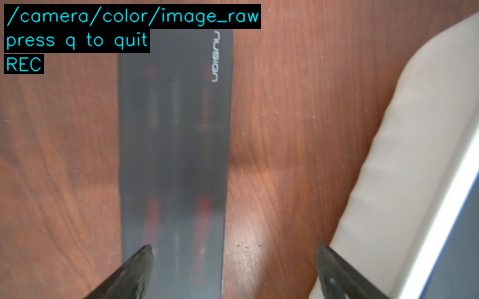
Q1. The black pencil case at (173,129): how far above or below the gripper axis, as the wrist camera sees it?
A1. up 5.2 centimetres

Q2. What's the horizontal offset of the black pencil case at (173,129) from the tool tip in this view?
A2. left 4.0 centimetres

